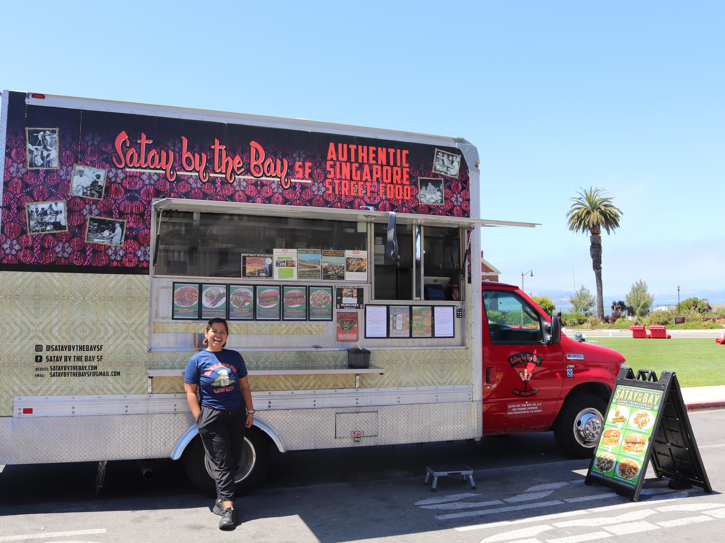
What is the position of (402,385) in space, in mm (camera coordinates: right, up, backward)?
(391, -1105, -5833)

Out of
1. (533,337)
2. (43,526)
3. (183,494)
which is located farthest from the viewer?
(533,337)

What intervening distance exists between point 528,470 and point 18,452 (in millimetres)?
5045

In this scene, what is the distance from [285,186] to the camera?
559cm

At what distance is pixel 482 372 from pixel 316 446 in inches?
73.7

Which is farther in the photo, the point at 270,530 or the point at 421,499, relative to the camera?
the point at 421,499

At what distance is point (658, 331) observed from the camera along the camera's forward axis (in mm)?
31091

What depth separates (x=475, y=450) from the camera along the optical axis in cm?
764

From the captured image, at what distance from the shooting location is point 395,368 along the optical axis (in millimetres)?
5820

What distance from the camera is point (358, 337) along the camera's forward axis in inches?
225

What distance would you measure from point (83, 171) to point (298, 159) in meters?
1.88

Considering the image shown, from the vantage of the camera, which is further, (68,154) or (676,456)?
(676,456)

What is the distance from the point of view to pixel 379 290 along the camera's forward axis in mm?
5954

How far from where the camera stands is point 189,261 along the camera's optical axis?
209 inches

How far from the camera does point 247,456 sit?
18.0ft

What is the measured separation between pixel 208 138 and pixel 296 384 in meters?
2.38

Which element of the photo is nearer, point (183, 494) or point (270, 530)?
point (270, 530)

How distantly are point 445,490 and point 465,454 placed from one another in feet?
5.47

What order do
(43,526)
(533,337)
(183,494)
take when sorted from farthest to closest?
(533,337)
(183,494)
(43,526)

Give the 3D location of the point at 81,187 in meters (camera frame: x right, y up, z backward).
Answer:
(-2.38, 0.72, -5.05)

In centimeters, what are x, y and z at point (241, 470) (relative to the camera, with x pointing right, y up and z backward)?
(-111, -183, -547)

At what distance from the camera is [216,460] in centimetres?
491

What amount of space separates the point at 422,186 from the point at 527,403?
8.59ft
